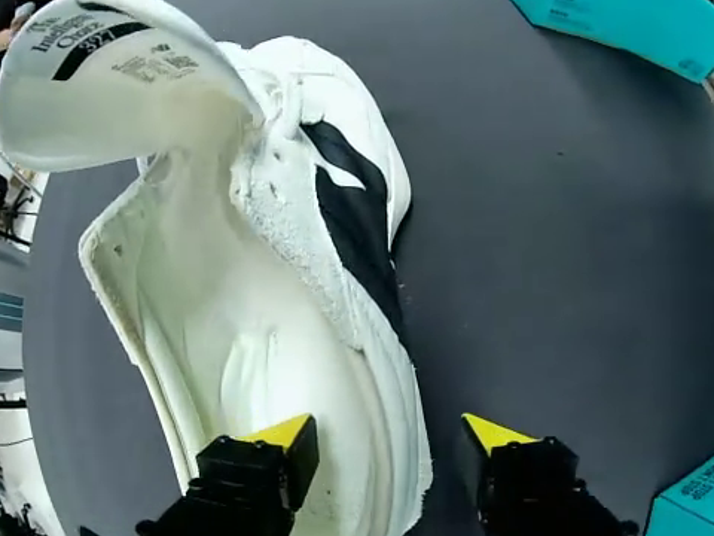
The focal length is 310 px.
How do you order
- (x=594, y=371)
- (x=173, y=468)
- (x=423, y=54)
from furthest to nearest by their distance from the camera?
(x=423, y=54) → (x=173, y=468) → (x=594, y=371)

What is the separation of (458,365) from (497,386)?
24 mm

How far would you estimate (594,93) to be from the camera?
0.18 m

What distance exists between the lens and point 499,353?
0.14 metres

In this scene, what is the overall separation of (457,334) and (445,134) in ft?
0.40

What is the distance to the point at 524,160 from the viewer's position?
0.17 meters

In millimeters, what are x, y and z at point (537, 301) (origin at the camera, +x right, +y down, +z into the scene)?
(97, 16, 147)

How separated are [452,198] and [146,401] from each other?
0.24 m

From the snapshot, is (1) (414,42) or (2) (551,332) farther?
(1) (414,42)

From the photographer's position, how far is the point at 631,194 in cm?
15.3

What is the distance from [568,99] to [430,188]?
0.15 metres

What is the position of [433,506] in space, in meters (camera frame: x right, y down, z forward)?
(0.038, 0.127, 0.128)

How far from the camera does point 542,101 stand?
0.590 ft

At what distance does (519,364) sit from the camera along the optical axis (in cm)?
14.1

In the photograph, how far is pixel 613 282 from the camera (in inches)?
5.57

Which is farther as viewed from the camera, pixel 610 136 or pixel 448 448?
pixel 610 136

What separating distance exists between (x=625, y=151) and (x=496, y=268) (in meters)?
0.16

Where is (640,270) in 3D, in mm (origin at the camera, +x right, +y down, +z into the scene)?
(180, -5, 140)

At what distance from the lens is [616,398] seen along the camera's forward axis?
124 mm

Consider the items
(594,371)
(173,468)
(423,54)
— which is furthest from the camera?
(423,54)

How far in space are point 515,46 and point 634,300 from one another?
0.23 m

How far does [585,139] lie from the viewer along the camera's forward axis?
0.17m
